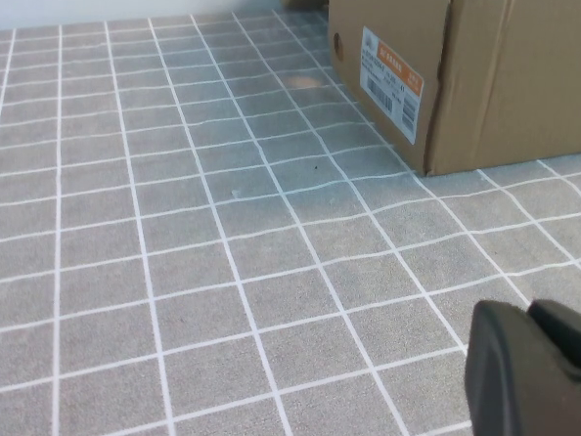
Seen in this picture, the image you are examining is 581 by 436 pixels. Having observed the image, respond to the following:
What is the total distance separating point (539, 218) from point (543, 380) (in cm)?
32.7

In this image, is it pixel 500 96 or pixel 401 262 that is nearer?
pixel 401 262

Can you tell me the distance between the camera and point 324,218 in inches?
15.10

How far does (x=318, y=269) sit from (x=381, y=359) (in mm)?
72

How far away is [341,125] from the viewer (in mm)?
484

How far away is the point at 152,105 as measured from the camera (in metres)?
0.512

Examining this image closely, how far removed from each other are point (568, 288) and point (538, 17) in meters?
0.166

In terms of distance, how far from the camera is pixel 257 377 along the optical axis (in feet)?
0.927

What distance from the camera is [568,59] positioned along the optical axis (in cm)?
39.1

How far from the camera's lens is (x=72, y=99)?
52.0 cm

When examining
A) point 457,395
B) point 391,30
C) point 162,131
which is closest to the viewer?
point 457,395

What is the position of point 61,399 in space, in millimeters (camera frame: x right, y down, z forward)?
(-105, 83, 273)

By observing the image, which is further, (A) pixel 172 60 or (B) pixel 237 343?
(A) pixel 172 60

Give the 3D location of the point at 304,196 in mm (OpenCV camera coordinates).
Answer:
(10, -14, 403)

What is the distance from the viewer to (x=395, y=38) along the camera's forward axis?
0.421 metres

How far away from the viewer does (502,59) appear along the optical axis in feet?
1.242

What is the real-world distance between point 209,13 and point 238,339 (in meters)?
0.513

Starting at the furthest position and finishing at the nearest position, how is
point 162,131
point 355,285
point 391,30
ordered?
1. point 162,131
2. point 391,30
3. point 355,285

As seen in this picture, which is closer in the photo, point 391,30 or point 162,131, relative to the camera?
point 391,30

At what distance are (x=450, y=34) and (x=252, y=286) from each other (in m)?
0.192

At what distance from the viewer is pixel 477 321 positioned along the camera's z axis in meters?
0.108

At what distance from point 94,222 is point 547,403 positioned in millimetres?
341

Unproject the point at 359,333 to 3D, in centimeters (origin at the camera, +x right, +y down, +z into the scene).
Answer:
(3.5, 6.0, 30.5)
